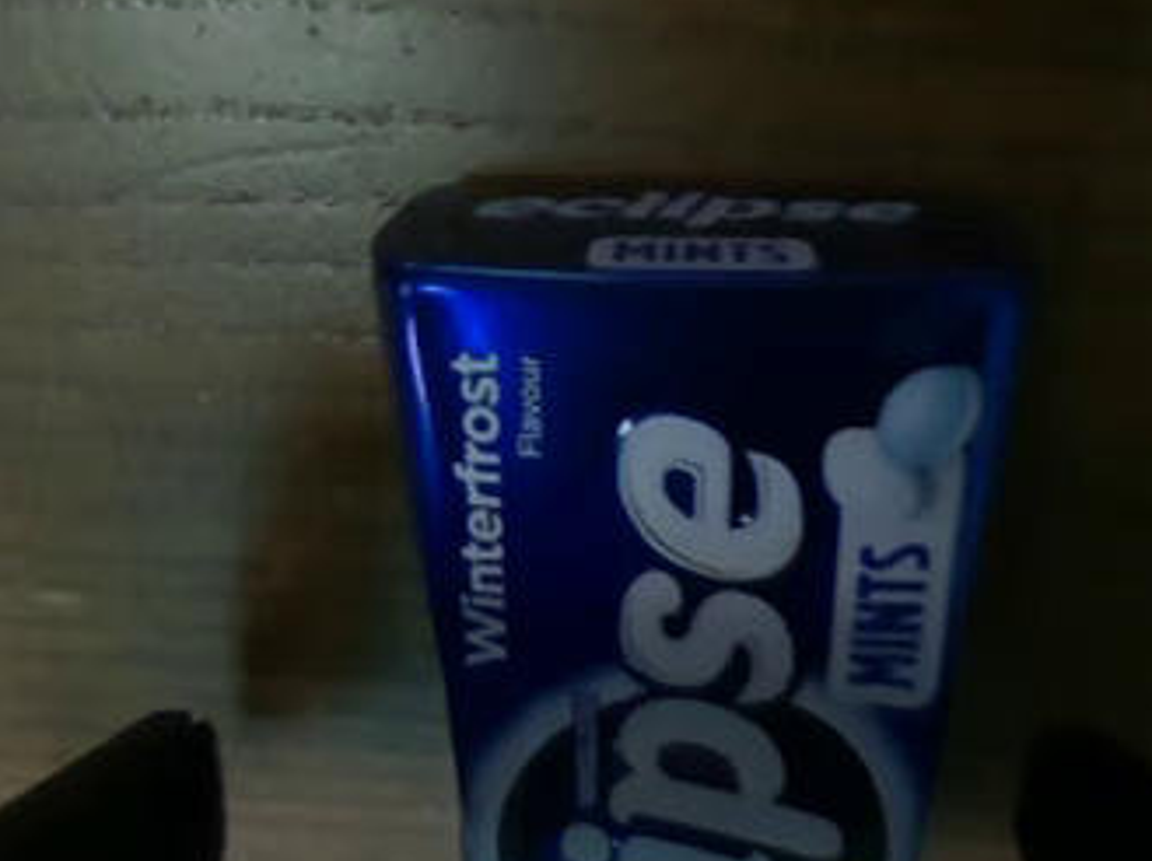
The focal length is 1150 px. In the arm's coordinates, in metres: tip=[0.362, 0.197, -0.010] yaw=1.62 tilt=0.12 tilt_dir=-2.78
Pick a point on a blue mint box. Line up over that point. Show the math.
Blue mint box: at (709, 645)
Spot straight below the gripper: (638, 723)
Offset right in the image ≈ 0.005 m
Offset up in the image ≈ 0.021 m
Image right, in the arm's axes = (cos(yaw), sin(yaw)) = (cos(1.62), sin(1.62)) = (-0.049, 0.999)
Image up, in the arm's axes = (-sin(yaw), cos(yaw)) = (-0.999, -0.049)
Move = offset right × image right + offset up × image up = 0.005 × (-0.049, 0.999) + 0.021 × (-0.999, -0.049) = (-0.021, 0.004) m
Goal = tip + move = (0.362, 0.197) + (-0.021, 0.004) = (0.341, 0.201) m
Distance to move = √((-0.021)² + 0.004²) = 0.021 m
Lined up to begin with (within 0.02 m)? 0.021 ≥ 0.02, so no
